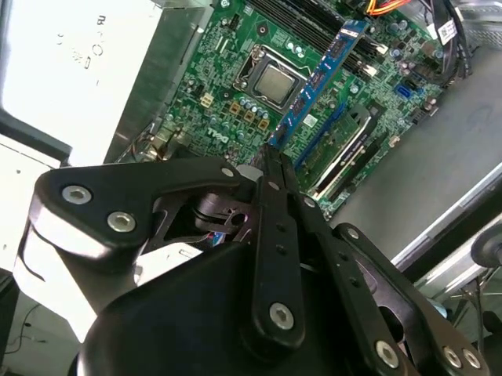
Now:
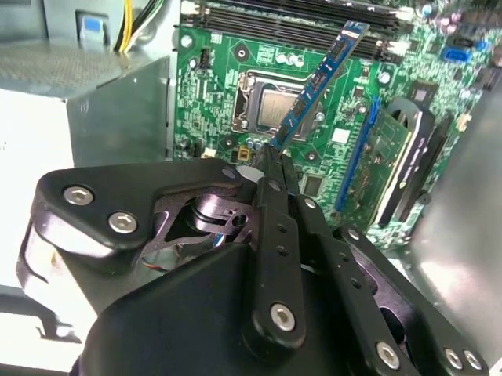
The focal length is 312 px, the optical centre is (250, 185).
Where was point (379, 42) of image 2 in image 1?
[359, 62]
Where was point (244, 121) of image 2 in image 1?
[244, 83]
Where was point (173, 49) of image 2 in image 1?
[210, 4]
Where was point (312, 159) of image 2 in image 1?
hidden
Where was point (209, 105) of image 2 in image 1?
[222, 59]
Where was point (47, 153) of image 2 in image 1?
[131, 37]
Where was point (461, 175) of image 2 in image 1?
[381, 177]
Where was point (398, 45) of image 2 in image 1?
[371, 69]
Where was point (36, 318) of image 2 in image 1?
[55, 161]
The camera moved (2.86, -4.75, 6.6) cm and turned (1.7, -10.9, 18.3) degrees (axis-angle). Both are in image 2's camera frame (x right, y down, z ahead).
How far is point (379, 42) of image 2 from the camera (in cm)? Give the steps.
In image 1: (359, 62)
Lens distortion: small
Without the rotation = (359, 62) rotated by (-1.7, 10.9, -18.3) degrees = (381, 24)
Shift in y = 24 - 42 = -18 px
Pixels from centre = 24 - 185 = -161 px
Depth = (focal length * move down - pixels from centre * move ahead) / shift = (312 * (-4.75) - (-161) * 6.6) / (-18) = (-1482 - (-1062.6)) / (-18) = -419.4 / (-18) = 23.3 cm
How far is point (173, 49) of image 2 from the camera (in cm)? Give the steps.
In image 1: (210, 4)
Lens distortion: small
Without the rotation = (210, 4) rotated by (-1.7, 10.9, -18.3) degrees = (217, 31)
Shift in x = 217 - 173 = 44 px
Pixels from centre = 217 - 250 = -33 px
Depth = (focal length * move right - pixels from centre * move ahead) / shift = (312 * 2.86 - (-33) * 6.6) / 44 = (892.32 - (-217.8)) / 44 = 1110.12 / 44 = 25.2 cm
